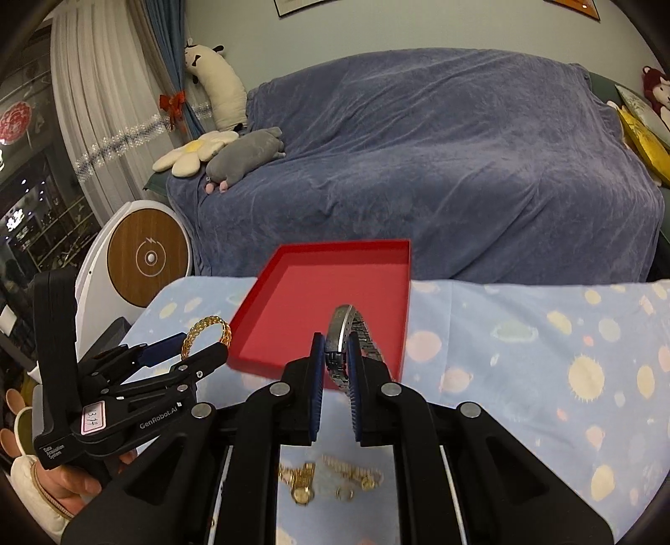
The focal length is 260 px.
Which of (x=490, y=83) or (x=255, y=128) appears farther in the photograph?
(x=255, y=128)

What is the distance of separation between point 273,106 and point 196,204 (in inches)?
29.42

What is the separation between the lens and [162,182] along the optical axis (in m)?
1.051

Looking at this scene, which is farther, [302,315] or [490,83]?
[490,83]

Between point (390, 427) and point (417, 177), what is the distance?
77.9cm

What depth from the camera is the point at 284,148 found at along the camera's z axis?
127.7 centimetres

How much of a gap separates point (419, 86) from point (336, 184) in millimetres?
641

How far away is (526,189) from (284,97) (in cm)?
133.3

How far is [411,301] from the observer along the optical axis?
36.4 centimetres

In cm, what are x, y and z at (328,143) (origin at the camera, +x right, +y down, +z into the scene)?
(-3.3, -61.5, 112.2)

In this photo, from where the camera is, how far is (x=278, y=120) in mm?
1287

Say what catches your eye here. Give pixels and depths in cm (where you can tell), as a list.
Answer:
- red box (402,294): 38.0 cm
- bangle (207,323)
- silver watch (346,321): 12.2 cm

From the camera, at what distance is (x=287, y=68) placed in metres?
1.238

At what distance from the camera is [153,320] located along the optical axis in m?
0.481

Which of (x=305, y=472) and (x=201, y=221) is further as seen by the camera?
(x=201, y=221)

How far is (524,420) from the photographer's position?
0.608 feet

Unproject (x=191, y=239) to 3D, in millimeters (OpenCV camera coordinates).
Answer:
(-721, -164, 1143)

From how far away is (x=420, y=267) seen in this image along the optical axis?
2.669 ft
